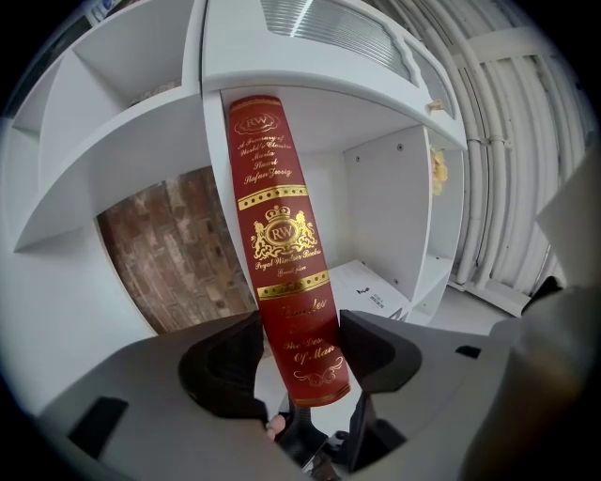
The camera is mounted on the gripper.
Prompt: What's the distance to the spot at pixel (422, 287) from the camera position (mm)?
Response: 315 millimetres

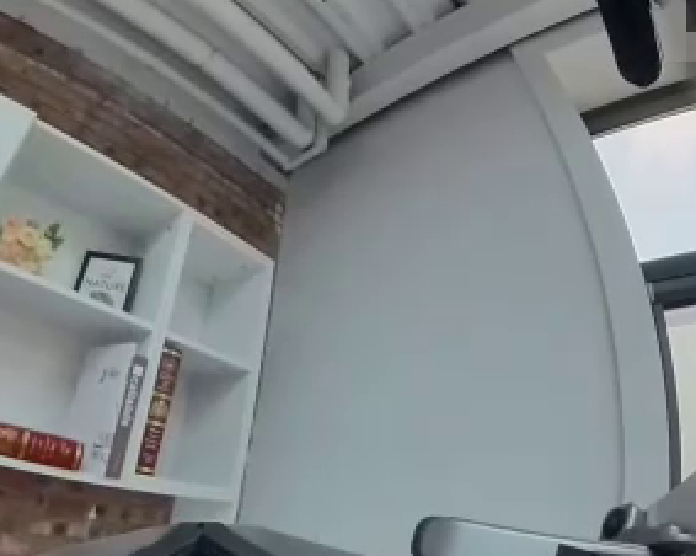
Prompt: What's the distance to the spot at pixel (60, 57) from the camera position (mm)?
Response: 907 millimetres

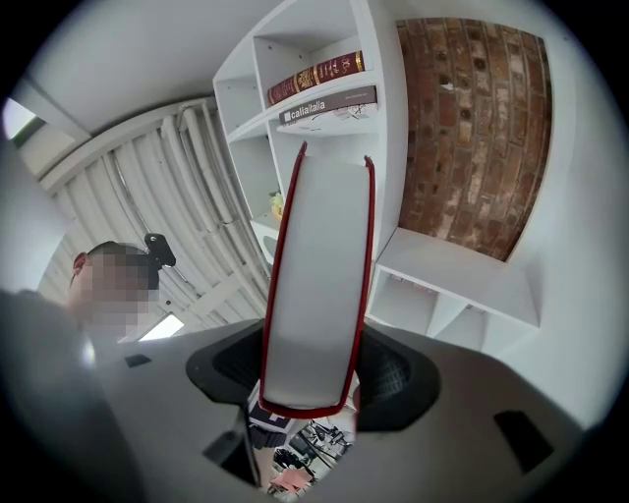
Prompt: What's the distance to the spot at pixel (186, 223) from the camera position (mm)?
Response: 1185 millimetres

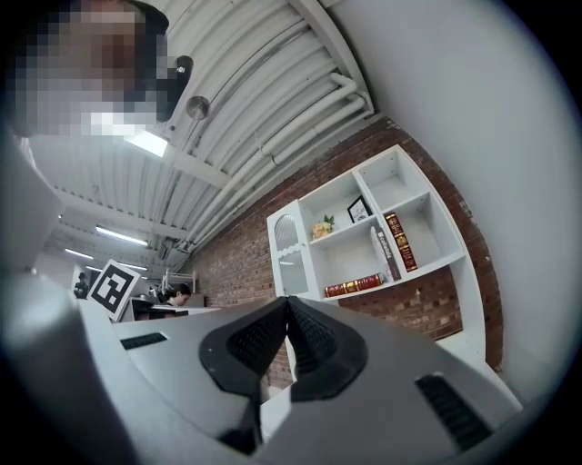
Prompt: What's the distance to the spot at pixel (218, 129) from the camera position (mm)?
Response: 1153 millimetres

